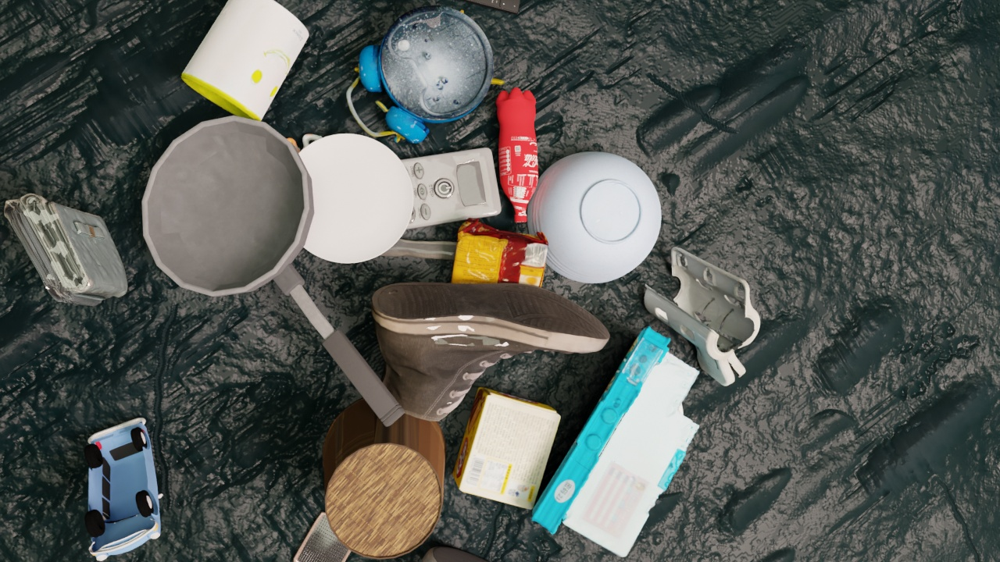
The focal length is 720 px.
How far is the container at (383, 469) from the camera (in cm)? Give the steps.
Edge pixels: (363, 400), (363, 556)
Actual size ≈ 15.2 cm
Size in pixels = 556 - 400 = 156 px
Depth = focal length * actual size / size in pixels = 720 * 15.2 / 156 = 70.2 cm
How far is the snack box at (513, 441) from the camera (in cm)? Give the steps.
Edge pixels: (520, 398), (490, 499)
Actual size ≈ 11.3 cm
Size in pixels = sqrt((520 - 490)^2 + (499 - 398)^2) = 105 px
Depth = focal length * actual size / size in pixels = 720 * 11.3 / 105 = 77.5 cm
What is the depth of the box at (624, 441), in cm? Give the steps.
Edge pixels: (668, 339), (550, 533)
Actual size ≈ 24.5 cm
Size in pixels = sqrt((668 - 550)^2 + (533 - 339)^2) = 227 px
Depth = focal length * actual size / size in pixels = 720 * 24.5 / 227 = 77.7 cm
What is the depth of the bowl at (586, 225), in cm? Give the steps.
Edge pixels: (527, 216), (661, 216)
Actual size ≈ 14.5 cm
Size in pixels = 661 - 527 = 134 px
Depth = focal length * actual size / size in pixels = 720 * 14.5 / 134 = 77.9 cm
